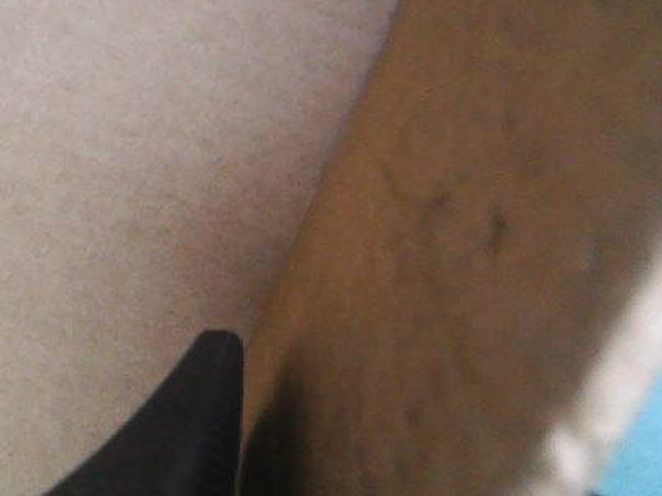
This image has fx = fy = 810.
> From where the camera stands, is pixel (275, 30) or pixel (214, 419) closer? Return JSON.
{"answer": "pixel (214, 419)"}
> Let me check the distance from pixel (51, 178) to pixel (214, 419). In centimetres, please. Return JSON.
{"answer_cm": 7.0}
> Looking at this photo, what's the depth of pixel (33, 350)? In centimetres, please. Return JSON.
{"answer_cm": 15.5}
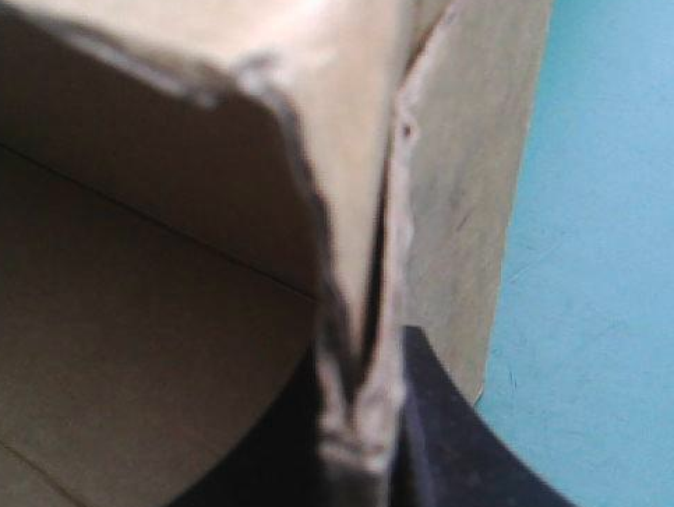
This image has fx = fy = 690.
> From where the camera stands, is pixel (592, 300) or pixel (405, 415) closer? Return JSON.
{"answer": "pixel (405, 415)"}
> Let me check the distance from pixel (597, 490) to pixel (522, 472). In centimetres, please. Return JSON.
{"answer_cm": 17.0}
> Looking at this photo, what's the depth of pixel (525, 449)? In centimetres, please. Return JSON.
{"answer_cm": 23.7}
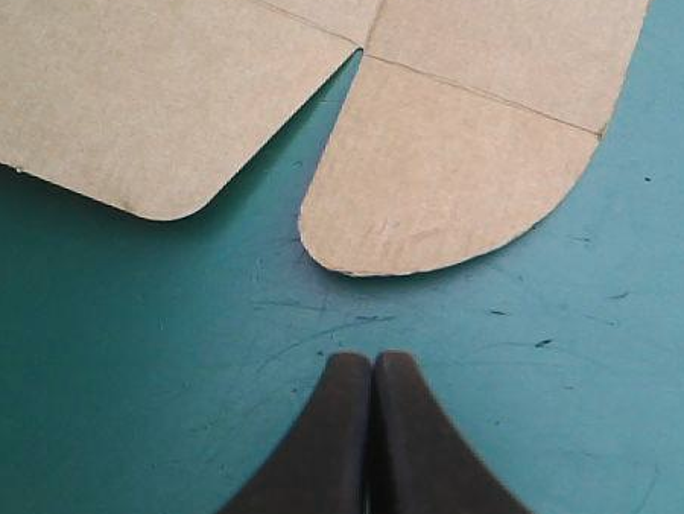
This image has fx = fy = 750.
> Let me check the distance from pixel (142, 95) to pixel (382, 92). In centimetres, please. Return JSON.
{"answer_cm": 9.2}
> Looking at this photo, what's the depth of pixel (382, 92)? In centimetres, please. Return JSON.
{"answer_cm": 28.6}
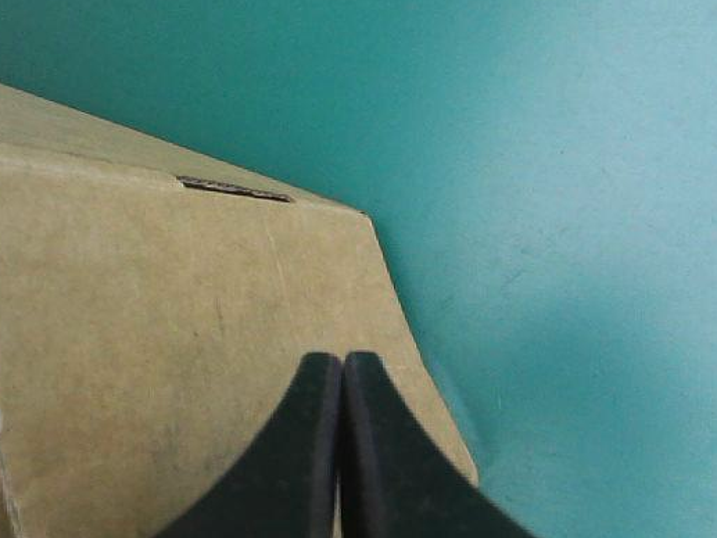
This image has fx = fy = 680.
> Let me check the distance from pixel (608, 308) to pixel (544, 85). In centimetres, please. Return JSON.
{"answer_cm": 8.7}
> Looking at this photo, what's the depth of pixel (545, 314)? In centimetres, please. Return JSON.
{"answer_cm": 26.0}
